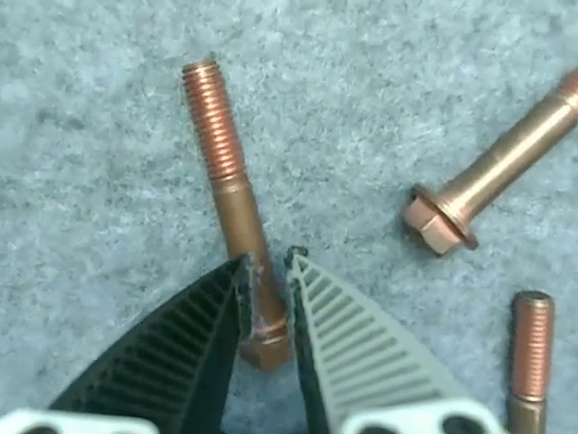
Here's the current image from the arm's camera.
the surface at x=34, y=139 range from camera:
123 millimeters
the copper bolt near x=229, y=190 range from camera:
121 millimeters
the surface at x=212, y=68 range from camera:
116 millimeters
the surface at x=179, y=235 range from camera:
132 millimeters
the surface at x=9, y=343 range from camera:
137 millimeters
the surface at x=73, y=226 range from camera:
129 millimeters
